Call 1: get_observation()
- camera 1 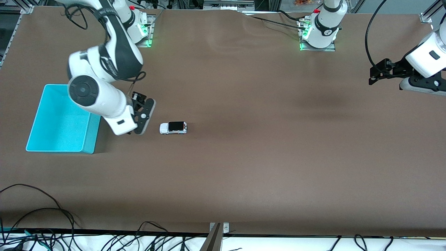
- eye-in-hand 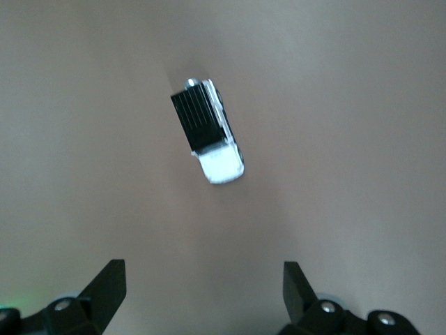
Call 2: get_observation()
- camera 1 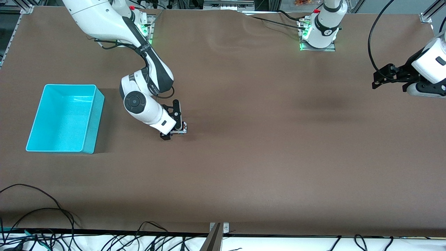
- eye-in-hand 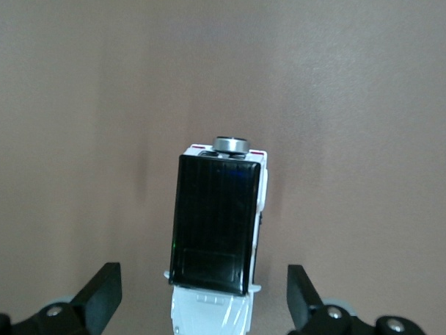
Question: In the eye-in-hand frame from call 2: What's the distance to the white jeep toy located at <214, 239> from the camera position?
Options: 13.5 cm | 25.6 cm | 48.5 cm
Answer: 13.5 cm

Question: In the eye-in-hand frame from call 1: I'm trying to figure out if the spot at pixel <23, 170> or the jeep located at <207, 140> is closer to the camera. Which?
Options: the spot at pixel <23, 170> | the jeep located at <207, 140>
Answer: the jeep located at <207, 140>

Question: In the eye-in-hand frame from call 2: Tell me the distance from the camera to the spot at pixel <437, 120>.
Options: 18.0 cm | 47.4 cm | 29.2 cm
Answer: 18.0 cm

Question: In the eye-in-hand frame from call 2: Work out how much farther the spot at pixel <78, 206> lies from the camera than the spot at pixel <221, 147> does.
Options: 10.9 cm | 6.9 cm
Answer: 6.9 cm

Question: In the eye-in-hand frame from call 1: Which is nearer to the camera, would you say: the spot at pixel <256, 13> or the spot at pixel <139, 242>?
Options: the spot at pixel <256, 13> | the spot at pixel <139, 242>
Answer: the spot at pixel <256, 13>

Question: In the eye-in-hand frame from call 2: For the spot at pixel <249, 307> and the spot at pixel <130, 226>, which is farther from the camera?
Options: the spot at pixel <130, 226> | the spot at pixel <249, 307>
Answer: the spot at pixel <130, 226>

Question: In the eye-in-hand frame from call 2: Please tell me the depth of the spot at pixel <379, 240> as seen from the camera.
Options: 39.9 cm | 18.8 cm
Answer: 18.8 cm

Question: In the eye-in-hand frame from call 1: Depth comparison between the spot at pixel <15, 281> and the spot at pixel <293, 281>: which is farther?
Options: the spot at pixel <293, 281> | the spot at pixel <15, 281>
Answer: the spot at pixel <15, 281>

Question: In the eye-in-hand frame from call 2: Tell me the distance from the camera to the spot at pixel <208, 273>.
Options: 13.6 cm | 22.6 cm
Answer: 13.6 cm

